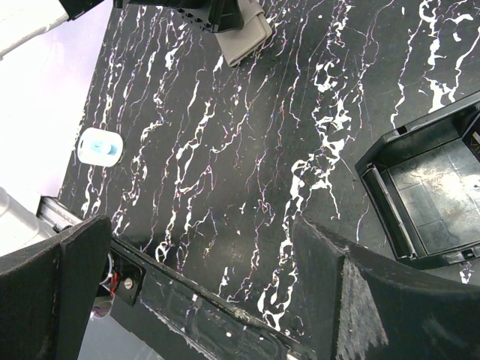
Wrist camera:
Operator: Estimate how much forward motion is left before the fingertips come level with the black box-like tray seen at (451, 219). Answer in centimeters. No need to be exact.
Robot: 9 centimeters.
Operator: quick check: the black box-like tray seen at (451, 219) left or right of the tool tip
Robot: Right.
